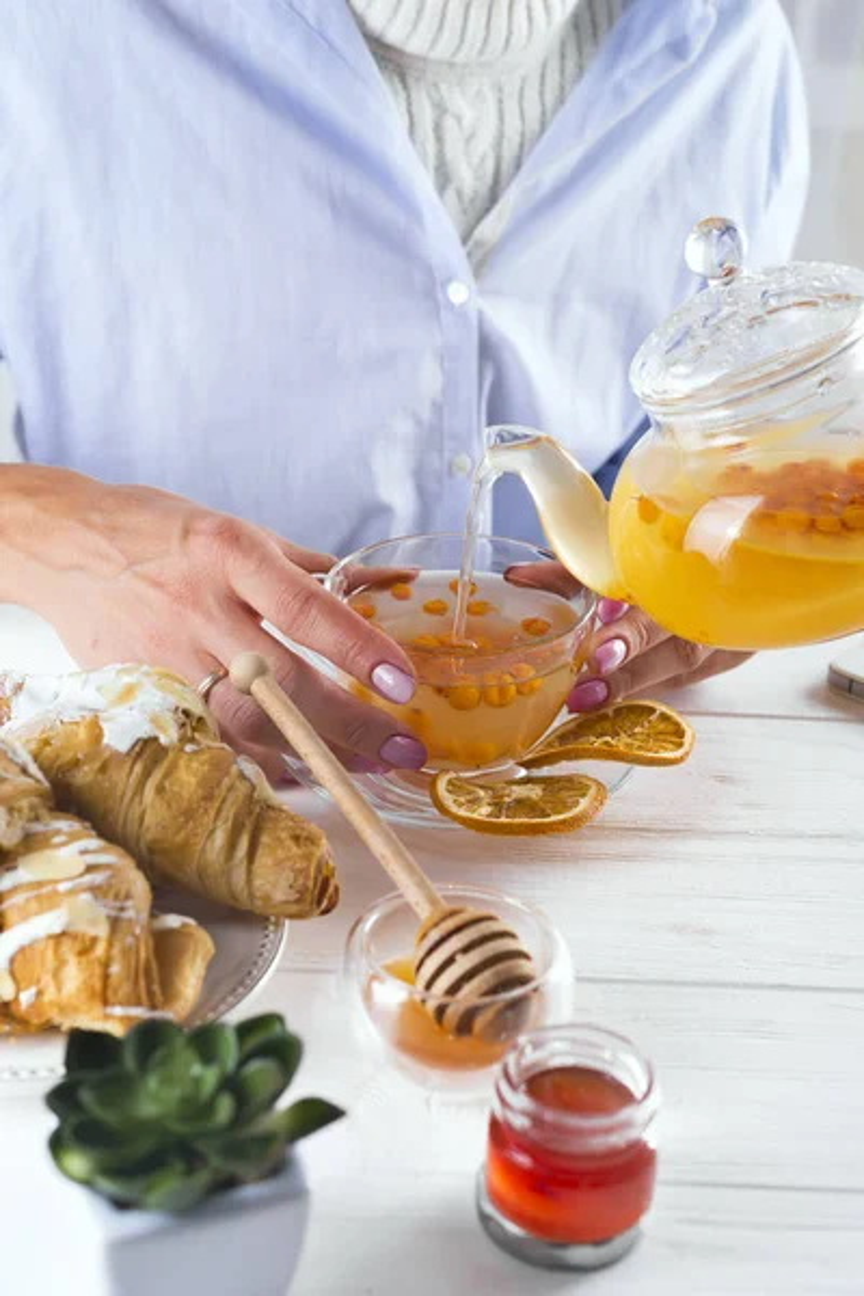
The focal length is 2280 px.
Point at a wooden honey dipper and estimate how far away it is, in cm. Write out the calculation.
Position in the image: (446, 929)
Edges: (243, 653), (515, 1033)
Apparent size = √((515 - 243)² + (1033 - 653)²) = 467 px
Real size ≈ 13.7 cm
Depth = focal length · real size / apparent size = 2280 · 13.7 / 467 = 66.9 cm
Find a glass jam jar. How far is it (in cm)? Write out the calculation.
Position in the image: (569, 1150)
Edges: (554, 1266), (586, 1027)
Apparent size = √((586 - 554)² + (1266 - 1027)²) = 241 px
Real size ≈ 6.6 cm
Depth = focal length · real size / apparent size = 2280 · 6.6 / 241 = 62.4 cm
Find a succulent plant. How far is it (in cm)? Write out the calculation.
Position in the image: (180, 1111)
Edges: (55, 1130), (340, 1109)
Apparent size = √((340 - 55)² + (1130 - 1109)²) = 286 px
Real size ≈ 7.6 cm
Depth = focal length · real size / apparent size = 2280 · 7.6 / 286 = 60.6 cm
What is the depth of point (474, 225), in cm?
112.5
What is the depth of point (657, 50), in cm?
111.0
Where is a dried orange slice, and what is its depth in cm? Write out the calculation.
Position in the image: (519, 802)
Edges: (433, 802), (605, 802)
Apparent size = 605 - 433 = 172 px
Real size ≈ 6.1 cm
Depth = focal length · real size / apparent size = 2280 · 6.1 / 172 = 80.9 cm
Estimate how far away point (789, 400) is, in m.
0.721
